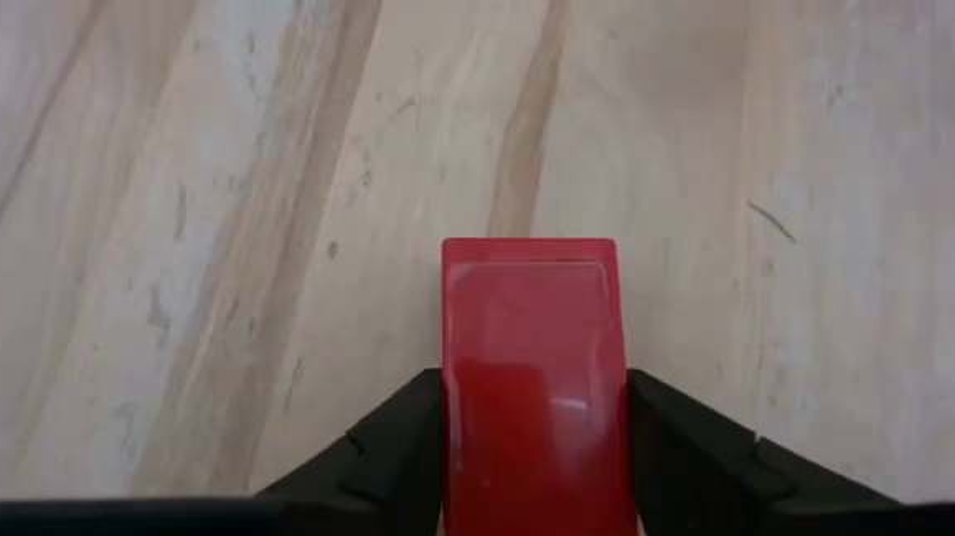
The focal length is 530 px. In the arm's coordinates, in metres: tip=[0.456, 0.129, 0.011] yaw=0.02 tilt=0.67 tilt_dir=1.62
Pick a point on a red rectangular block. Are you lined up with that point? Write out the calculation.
Red rectangular block: at (536, 396)
Spot straight below the gripper: (530, 389)
Gap right in the picture ≈ 0.000 m
Gap up in the picture ≈ -0.003 m
Picture right, in the arm's axes = (cos(yaw), sin(yaw)) = (cos(0.02), sin(0.02)) = (1.000, 0.020)
Picture up, in the arm's axes = (-sin(yaw), cos(yaw)) = (-0.020, 1.000)
Move = gap right × picture right + gap up × picture up = 0.000 × (1.000, 0.020) + (-0.003) × (-0.020, 1.000) = (0.000, -0.003) m
Goal = tip + move = (0.456, 0.129) + (0.000, -0.003) = (0.456, 0.126) m
Length of the move = √(0.000² + (-0.003)²) = 0.003 m
Lined up (within 0.02 m)? 0.003 < 0.02, so yes
